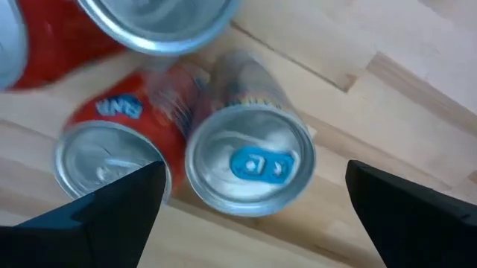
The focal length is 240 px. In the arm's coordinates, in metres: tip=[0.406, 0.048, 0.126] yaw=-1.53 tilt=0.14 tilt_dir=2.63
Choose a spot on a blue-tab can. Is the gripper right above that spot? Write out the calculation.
Blue-tab can: pixel (250, 161)
Spot straight below the gripper: (260, 175)
Error right in the image: about -0.005 m
Error up in the image: about 0.012 m
Image right, in the arm's axes = (cos(yaw), sin(yaw)) = (cos(-1.53), sin(-1.53)) = (0.041, -0.999)
Image up, in the arm's axes = (-sin(yaw), cos(yaw)) = (0.999, 0.041)
Move = error right * image right + error up * image up = -0.005 * (0.041, -0.999) + 0.012 * (0.999, 0.041) = (0.012, 0.005) m
Target = tip + move = (0.406, 0.048) + (0.012, 0.005) = (0.418, 0.053) m
Length of the move = sqrt(0.012^2 + 0.005^2) = 0.013 m
Lined up (within 0.02 m)? 0.013 < 0.02, so yes
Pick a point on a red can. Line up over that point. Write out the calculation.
Red can: pixel (67, 37)
Spot straight below the gripper: (260, 175)
Error right in the image: about -0.083 m
Error up in the image: about 0.056 m
Image right, in the arm's axes = (cos(yaw), sin(yaw)) = (cos(-1.53), sin(-1.53)) = (0.041, -0.999)
Image up, in the arm's axes = (-sin(yaw), cos(yaw)) = (0.999, 0.041)
Move = error right * image right + error up * image up = -0.083 * (0.041, -0.999) + 0.056 * (0.999, 0.041) = (0.053, 0.085) m
Target = tip + move = (0.406, 0.048) + (0.053, 0.085) = (0.459, 0.133) m
Length of the move = sqrt(0.053^2 + 0.085^2) = 0.100 m
Lined up before the move (within 0.02 m)? 0.100 >= 0.02, so no
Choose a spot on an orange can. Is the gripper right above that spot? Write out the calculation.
Orange can: pixel (112, 152)
Spot straight below the gripper: (260, 175)
Error right in the image: about -0.065 m
Error up in the image: about 0.012 m
Image right, in the arm's axes = (cos(yaw), sin(yaw)) = (cos(-1.53), sin(-1.53)) = (0.041, -0.999)
Image up, in the arm's axes = (-sin(yaw), cos(yaw)) = (0.999, 0.041)
Move = error right * image right + error up * image up = -0.065 * (0.041, -0.999) + 0.012 * (0.999, 0.041) = (0.009, 0.065) m
Target = tip + move = (0.406, 0.048) + (0.009, 0.065) = (0.415, 0.113) m
Length of the move = sqrt(0.009^2 + 0.065^2) = 0.066 m
Lined up (within 0.02 m)? 0.066 >= 0.02, so no
